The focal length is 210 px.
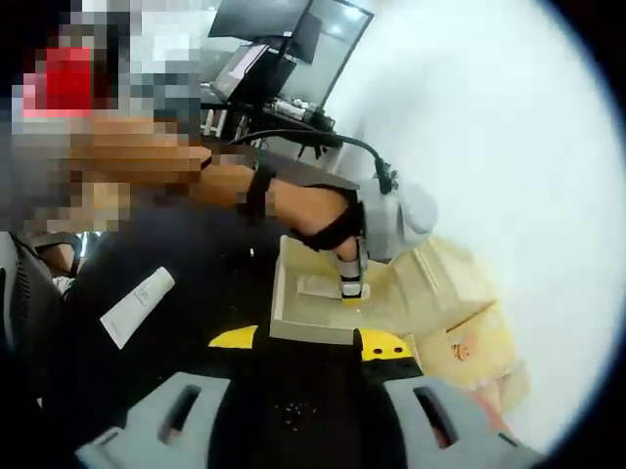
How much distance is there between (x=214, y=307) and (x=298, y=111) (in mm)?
1369

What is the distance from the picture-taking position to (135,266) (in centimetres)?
20.0

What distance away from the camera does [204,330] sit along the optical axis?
0.196m

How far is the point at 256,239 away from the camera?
338 mm

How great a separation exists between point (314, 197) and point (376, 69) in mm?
1421

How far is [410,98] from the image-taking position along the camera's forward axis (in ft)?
2.168

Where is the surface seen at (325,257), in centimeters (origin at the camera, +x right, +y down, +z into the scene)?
(2.1, 3.6, 30.6)

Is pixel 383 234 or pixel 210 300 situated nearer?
pixel 383 234

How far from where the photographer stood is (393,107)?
0.775 metres

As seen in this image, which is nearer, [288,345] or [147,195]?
[288,345]

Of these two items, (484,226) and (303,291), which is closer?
(303,291)

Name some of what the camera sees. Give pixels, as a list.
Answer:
- drawer [286, 303]

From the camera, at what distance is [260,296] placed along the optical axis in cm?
26.4

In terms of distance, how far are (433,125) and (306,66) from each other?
206.7 cm

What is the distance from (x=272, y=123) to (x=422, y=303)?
1249 mm

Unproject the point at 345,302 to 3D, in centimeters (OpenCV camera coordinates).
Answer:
(4.9, 9.7, 27.5)

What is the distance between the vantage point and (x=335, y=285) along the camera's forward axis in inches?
12.52

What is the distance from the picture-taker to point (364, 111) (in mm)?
1070
